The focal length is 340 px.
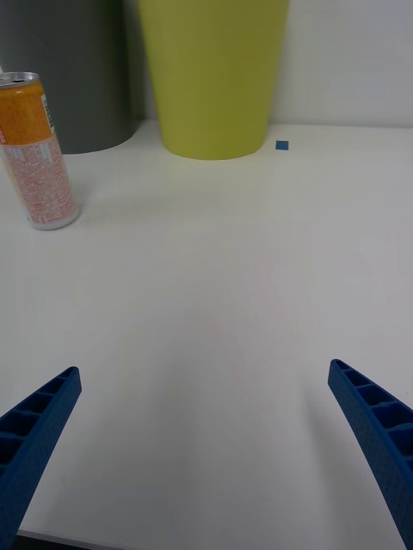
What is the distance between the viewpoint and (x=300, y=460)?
17.4 cm

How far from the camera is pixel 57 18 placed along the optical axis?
0.386 metres

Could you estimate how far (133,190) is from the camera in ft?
1.329

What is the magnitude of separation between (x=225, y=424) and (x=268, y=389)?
0.034 meters

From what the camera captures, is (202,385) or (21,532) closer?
(21,532)

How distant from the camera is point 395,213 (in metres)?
0.359

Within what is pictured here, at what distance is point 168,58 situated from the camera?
1.302ft

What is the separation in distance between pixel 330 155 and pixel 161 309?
371 mm

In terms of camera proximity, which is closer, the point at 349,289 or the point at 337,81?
the point at 349,289

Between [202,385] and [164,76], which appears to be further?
[164,76]

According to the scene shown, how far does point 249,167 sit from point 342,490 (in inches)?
15.18

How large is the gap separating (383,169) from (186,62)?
28.5 centimetres

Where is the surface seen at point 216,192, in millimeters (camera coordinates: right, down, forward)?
(16, -101, 401)

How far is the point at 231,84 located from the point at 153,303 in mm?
301

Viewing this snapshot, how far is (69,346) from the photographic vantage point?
0.756ft

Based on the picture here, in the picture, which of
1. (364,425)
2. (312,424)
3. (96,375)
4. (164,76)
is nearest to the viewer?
(364,425)

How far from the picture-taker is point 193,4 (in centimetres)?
34.7

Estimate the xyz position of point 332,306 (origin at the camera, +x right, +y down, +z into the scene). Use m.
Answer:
(0.098, 0.022, 0.257)

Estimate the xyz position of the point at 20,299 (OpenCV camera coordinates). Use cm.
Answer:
(-14.5, 1.7, 26.6)

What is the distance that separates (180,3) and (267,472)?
16.93 inches

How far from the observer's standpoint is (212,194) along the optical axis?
1.296 ft

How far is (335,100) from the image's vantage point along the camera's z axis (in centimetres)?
55.9

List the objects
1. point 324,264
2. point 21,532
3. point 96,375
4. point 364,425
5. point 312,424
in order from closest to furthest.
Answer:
point 364,425 < point 21,532 < point 312,424 < point 96,375 < point 324,264
